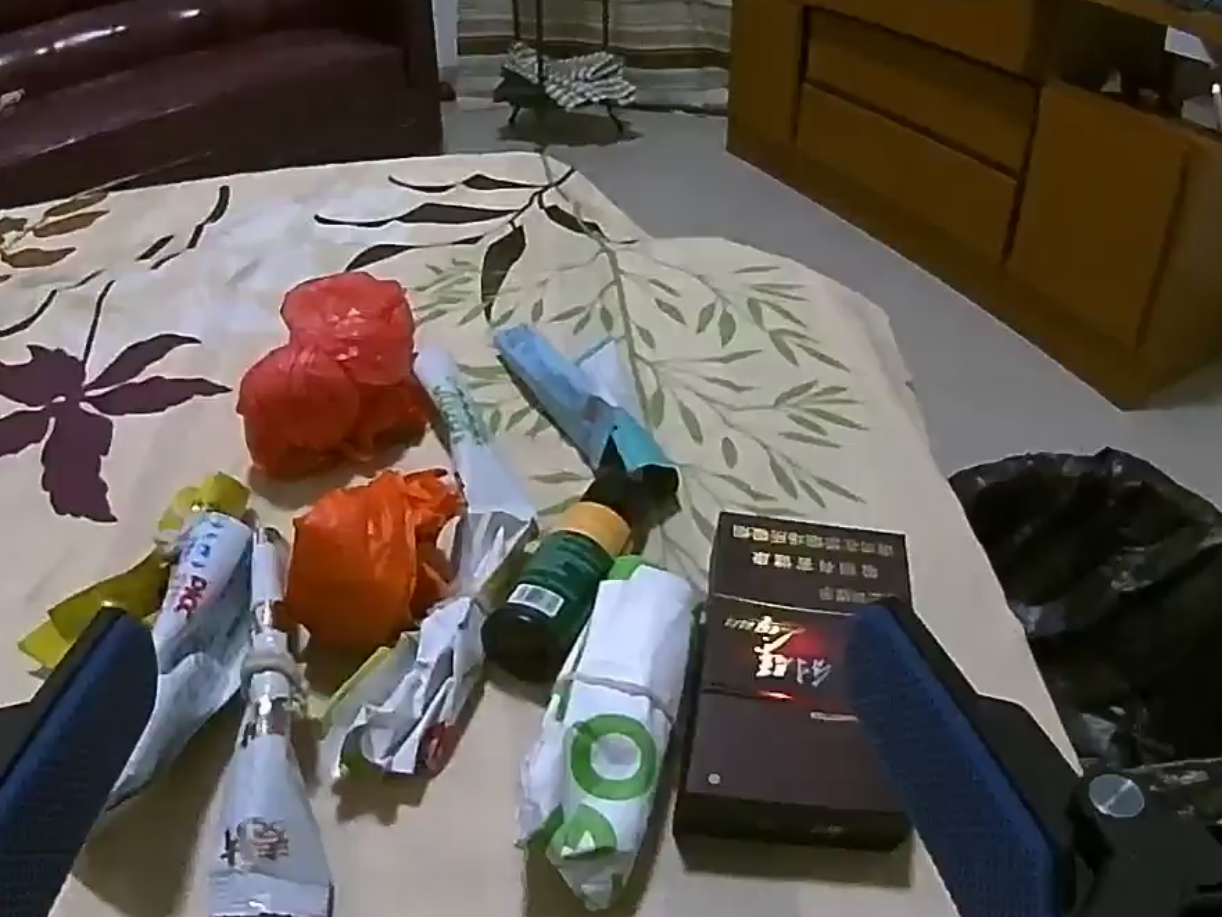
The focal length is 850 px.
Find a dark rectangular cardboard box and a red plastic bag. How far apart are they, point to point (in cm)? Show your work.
Dark rectangular cardboard box: at (780, 759), depth ≈ 16.3 cm
Red plastic bag: at (333, 396), depth ≈ 27.6 cm
Offset across the image ≈ 13.7 cm
Depth offset = 27.6 - 16.3 = 11.3 cm
Distance = √(offset across the image² + depth offset²) = √(13.7² + 11.3²) = 17.8 cm
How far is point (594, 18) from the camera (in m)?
2.34
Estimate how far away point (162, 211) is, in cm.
53.9
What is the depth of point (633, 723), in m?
0.17
